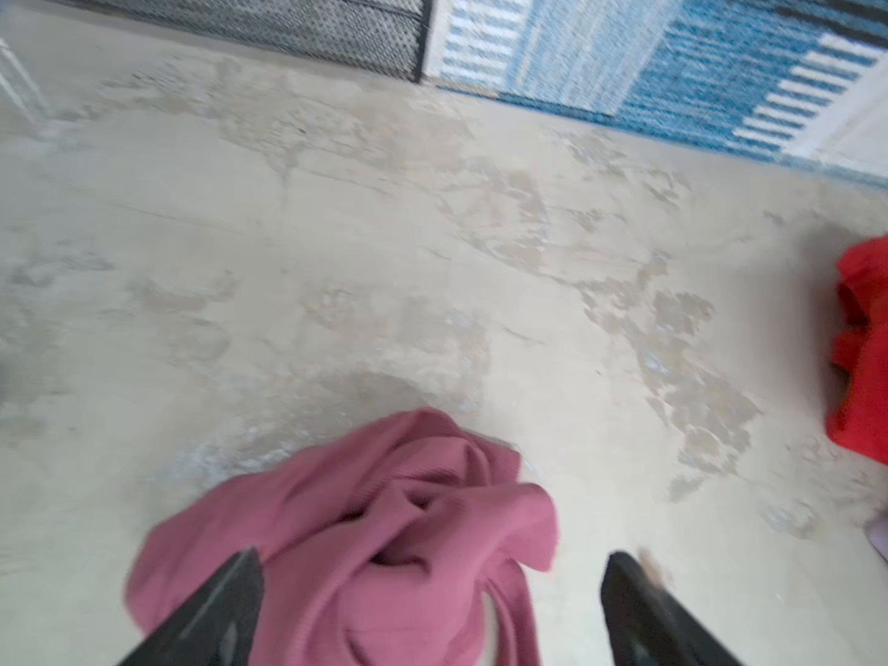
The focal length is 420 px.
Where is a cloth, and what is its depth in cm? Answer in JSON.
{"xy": [397, 522], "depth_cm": 17.3}
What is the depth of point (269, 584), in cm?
16.7
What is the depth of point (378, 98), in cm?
39.1
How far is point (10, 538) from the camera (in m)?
0.223
